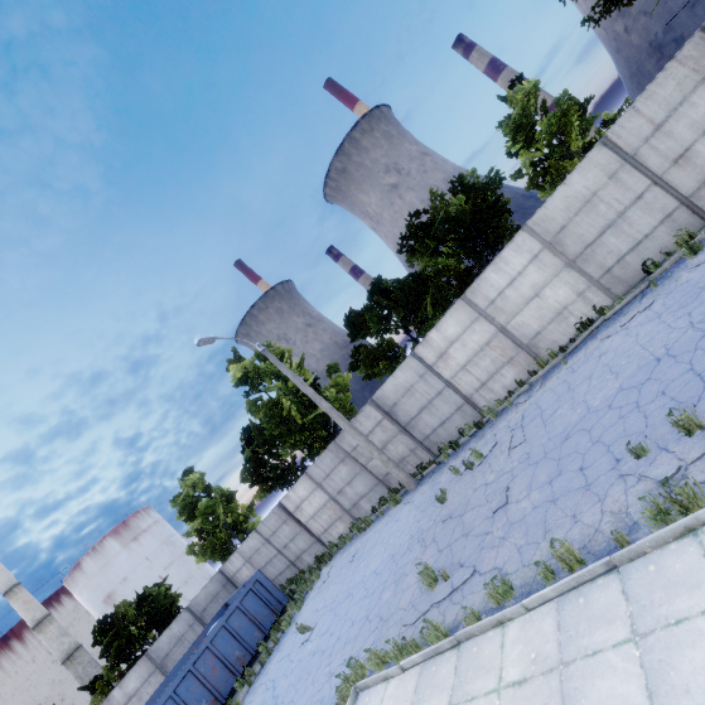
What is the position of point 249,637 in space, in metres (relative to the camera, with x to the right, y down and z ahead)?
(-4.54, 12.51, 17.19)

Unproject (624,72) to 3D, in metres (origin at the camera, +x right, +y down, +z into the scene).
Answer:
(48.82, -50.16, 75.47)

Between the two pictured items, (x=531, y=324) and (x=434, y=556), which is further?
(x=531, y=324)

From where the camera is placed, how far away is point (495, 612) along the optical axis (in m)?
6.49

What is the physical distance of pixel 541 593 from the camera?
573 centimetres

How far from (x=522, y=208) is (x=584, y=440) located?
8179 centimetres

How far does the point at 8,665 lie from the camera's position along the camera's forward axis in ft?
205

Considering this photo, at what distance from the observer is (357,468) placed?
737 inches

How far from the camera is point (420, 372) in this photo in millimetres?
16078

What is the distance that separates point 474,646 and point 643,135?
1314cm

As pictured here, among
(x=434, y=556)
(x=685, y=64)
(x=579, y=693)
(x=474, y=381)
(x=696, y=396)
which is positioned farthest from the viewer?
(x=474, y=381)

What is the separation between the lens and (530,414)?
1185cm

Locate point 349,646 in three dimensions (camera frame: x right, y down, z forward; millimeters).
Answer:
(-72, 7519, 10086)

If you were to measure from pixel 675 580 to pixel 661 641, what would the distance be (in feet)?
2.27

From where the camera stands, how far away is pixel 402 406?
55.3 ft

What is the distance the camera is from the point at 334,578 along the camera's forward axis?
16.2 meters

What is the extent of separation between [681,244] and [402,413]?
1037 centimetres

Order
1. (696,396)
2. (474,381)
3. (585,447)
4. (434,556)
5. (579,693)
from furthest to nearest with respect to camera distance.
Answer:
(474,381)
(434,556)
(585,447)
(696,396)
(579,693)

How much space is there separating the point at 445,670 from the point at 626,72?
328ft

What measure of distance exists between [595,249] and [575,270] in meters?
0.79

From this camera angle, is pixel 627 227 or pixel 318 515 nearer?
pixel 627 227

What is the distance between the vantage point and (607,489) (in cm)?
651

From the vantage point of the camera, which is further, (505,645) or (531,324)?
(531,324)
